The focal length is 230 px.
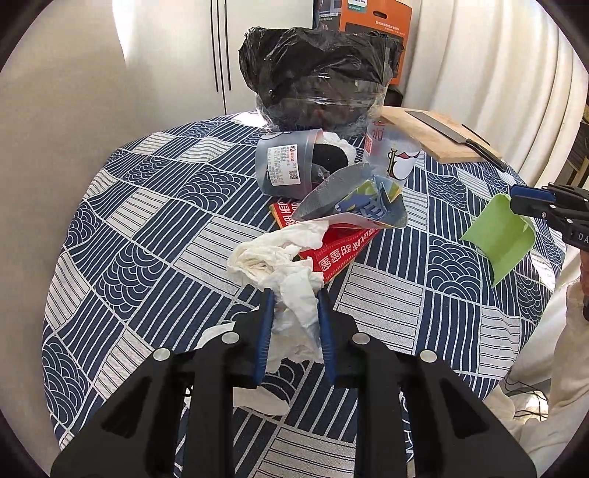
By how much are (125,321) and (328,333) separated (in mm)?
179

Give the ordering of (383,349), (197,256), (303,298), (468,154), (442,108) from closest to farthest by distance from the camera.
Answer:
(383,349) < (303,298) < (197,256) < (468,154) < (442,108)

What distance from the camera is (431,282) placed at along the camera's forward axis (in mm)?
185

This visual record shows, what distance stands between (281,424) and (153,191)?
0.30 metres

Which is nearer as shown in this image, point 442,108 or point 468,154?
point 468,154

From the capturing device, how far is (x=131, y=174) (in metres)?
0.29

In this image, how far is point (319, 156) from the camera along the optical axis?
206 mm

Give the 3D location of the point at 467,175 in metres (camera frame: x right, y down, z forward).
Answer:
(0.327, -0.119, 0.321)

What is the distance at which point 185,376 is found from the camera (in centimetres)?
6.1

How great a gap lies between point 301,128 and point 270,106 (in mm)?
60

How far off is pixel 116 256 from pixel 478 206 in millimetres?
491

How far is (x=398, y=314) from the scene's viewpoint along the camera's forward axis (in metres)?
0.17

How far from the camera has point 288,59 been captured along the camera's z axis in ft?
0.73

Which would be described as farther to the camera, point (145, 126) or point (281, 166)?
point (145, 126)

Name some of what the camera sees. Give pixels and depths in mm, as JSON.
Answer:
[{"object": "blue patterned cloth", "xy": [146, 228], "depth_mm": 218}, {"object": "crumpled white tissue", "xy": [282, 265], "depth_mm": 127}, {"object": "tipped grey cup", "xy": [290, 161], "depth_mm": 198}, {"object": "red wrapper", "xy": [331, 253], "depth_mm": 183}, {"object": "black bag", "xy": [316, 76], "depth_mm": 236}, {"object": "blue-grey pouch", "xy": [352, 202], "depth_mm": 145}]

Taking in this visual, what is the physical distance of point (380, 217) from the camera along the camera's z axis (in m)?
0.15

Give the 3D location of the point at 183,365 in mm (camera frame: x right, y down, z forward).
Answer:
(-39, 45, 65)

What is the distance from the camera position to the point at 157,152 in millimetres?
330
